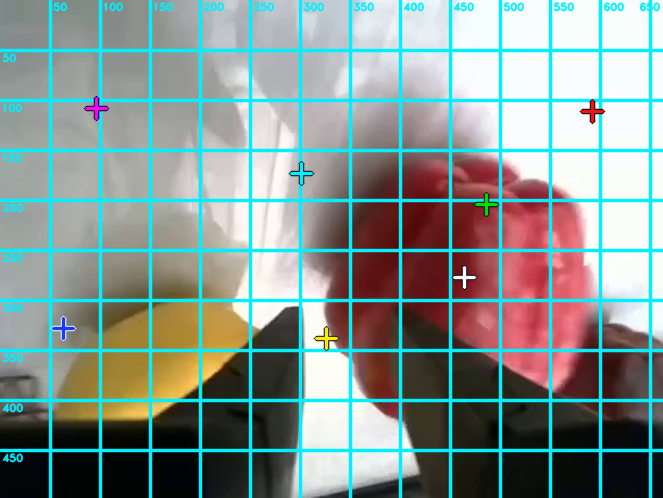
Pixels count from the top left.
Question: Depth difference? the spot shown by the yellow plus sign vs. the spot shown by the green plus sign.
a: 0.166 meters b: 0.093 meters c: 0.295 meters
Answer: b

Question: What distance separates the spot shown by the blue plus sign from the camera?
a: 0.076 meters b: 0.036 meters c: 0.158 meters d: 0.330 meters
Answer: c

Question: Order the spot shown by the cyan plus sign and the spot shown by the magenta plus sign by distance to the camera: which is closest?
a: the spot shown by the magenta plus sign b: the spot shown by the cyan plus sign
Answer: a

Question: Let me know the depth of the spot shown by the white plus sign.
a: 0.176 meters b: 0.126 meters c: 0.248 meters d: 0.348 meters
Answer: b

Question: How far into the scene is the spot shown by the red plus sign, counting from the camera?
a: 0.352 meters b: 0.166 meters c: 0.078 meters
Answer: b

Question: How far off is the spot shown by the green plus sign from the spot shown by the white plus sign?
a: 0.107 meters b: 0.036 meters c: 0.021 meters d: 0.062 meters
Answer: c

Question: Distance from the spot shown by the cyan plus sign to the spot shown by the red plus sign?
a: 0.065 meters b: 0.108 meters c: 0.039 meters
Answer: b

